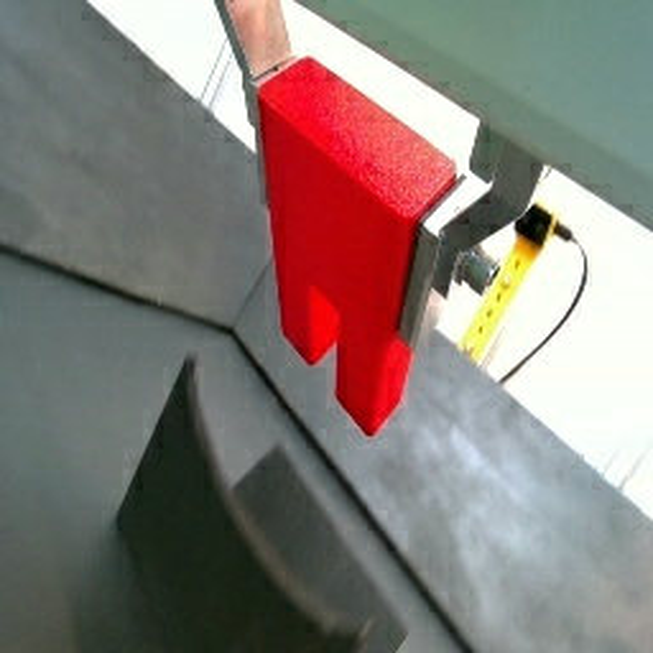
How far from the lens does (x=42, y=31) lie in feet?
1.120

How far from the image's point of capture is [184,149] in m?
0.459

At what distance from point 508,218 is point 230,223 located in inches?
17.72

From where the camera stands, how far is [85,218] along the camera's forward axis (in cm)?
35.6

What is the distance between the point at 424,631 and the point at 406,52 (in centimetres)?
31.4

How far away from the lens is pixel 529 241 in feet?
1.630

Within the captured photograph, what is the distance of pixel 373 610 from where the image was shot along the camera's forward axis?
0.220 m

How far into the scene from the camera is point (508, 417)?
16.65 inches

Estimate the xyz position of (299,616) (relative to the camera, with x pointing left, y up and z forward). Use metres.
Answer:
(0.007, -0.075, 0.138)

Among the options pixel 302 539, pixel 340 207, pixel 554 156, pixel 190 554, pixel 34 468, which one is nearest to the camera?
pixel 554 156

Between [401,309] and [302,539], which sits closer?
[401,309]

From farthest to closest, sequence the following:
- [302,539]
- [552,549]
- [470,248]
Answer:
[552,549]
[302,539]
[470,248]

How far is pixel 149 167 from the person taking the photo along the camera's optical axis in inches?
16.36

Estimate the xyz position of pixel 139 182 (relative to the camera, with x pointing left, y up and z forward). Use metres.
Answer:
(0.183, 0.112, 0.404)

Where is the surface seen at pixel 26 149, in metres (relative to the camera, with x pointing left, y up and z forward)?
(0.238, 0.110, 0.322)

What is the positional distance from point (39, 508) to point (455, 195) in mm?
197

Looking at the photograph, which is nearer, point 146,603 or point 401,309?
point 401,309

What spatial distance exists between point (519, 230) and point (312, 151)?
1.523 ft

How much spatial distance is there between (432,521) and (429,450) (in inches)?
2.26

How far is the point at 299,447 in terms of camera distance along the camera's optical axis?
15.72 inches

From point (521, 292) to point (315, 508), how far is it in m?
0.431

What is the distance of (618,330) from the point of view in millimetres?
483

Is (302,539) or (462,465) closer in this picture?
(302,539)
